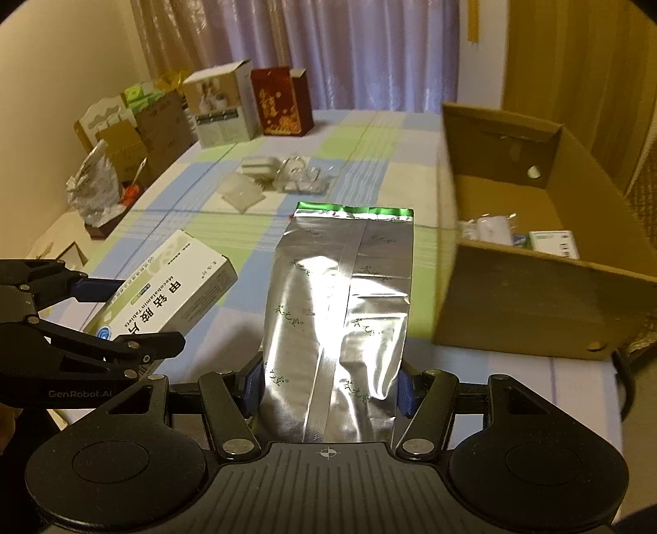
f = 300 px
### For pixel (588, 304) and the foil pouch seen at (341, 312), whose distance to the camera is larger?
pixel (588, 304)

### The cardboard box seen at (534, 296) or pixel (370, 427): which one is nearer the camera?
pixel (370, 427)

### camera to pixel (302, 22) distance pls
Roughly is fine.
1.08 m

### What is the true 3D distance from the cardboard box seen at (534, 296) to pixel (481, 151)? Roughly is fine.
0.32 m

### what's the real distance the foil pouch seen at (341, 312) to pixel (121, 138)
Roughly is fine.
1.33 m

### Is the separation between pixel (481, 151) and the camera under 0.79 m?
yes

### What's the distance to pixel (121, 138) from the camera position? Roughly is fine.
0.95 m

